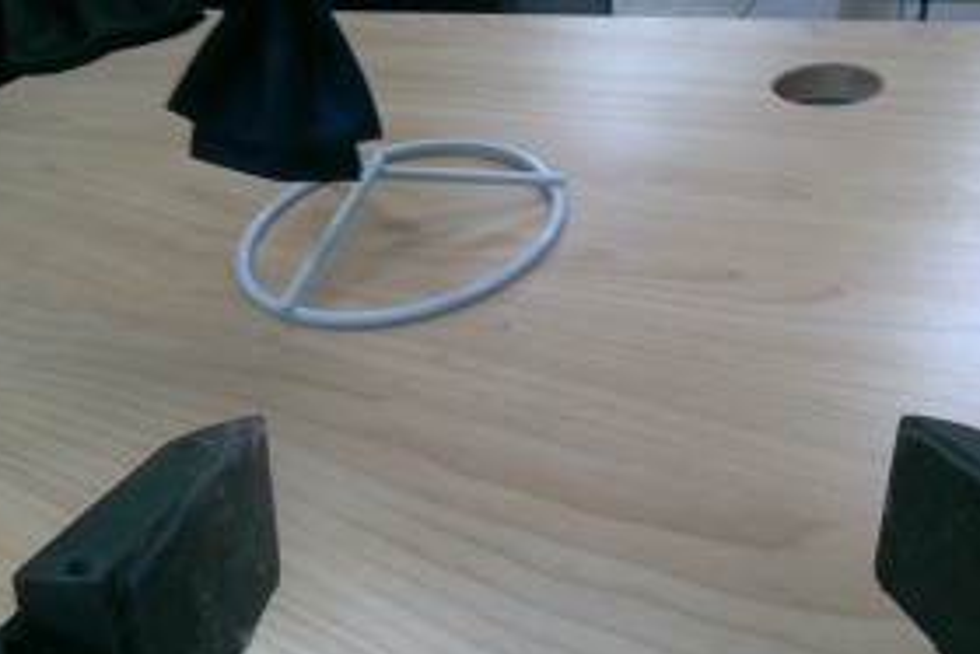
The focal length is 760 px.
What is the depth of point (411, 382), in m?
0.244
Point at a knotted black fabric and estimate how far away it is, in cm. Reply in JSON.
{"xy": [274, 96], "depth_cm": 19.2}
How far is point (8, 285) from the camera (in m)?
0.329
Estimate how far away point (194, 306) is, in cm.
29.5
